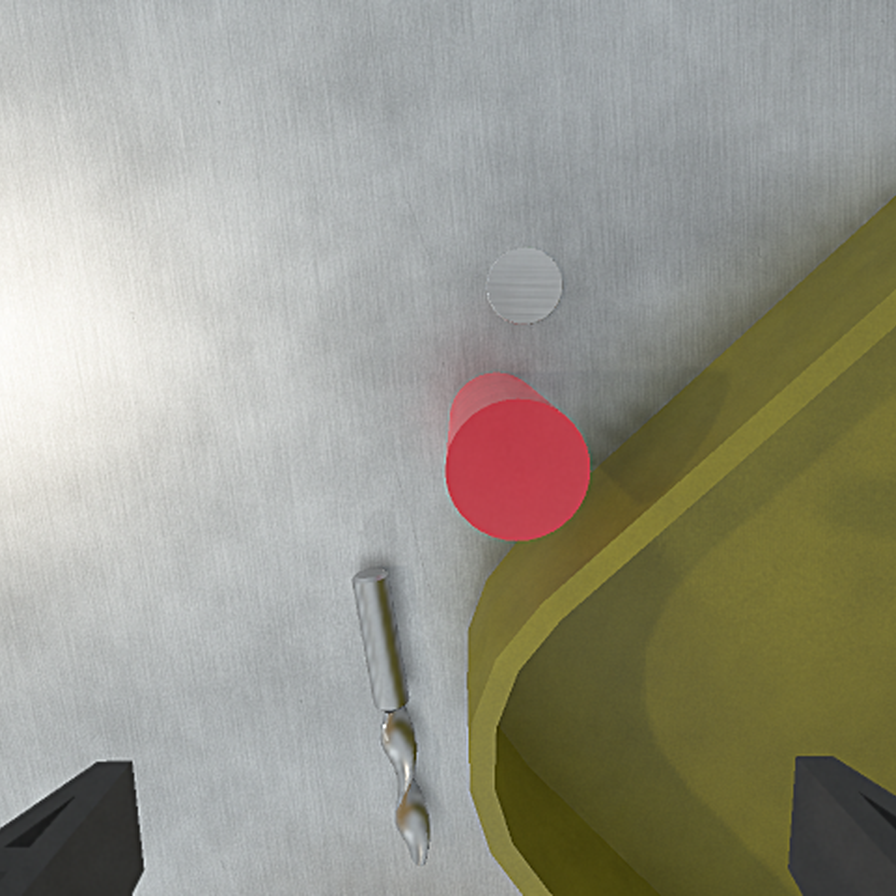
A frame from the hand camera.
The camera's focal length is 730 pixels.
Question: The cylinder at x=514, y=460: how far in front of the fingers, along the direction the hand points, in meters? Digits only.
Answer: 0.079

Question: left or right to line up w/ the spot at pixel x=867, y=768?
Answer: right

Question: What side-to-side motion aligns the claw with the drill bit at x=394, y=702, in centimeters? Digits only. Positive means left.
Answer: 1.9

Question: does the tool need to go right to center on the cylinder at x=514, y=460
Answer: Yes.

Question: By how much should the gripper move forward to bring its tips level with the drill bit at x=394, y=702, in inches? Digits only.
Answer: 6.0

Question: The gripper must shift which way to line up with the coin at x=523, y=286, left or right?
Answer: right

